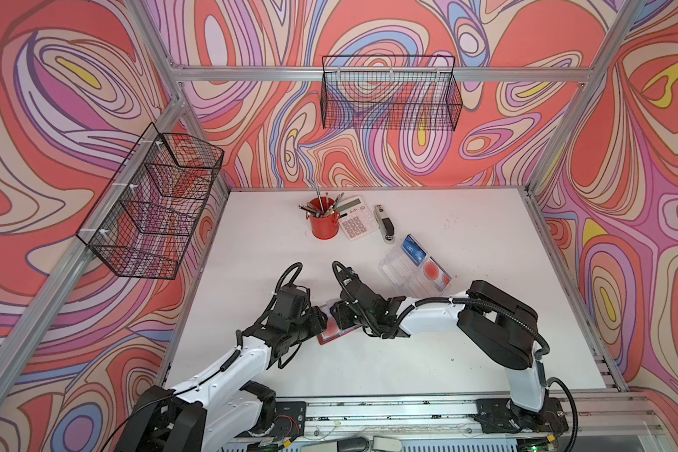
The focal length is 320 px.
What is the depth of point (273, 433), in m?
0.72
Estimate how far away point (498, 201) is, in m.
1.23
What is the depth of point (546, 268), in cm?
103.3
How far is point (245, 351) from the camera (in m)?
0.56
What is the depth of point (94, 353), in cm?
66.2
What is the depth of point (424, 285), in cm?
91.5
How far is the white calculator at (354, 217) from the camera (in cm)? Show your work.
Endpoints: (338, 225), (370, 209)
Real size ≈ 12.8 cm
Size in the image = √((370 - 338)² + (225 - 209)²) = 36 px
Depth = focal length × real size / size in the image = 320 × 12.8 / 36 = 113.8 cm
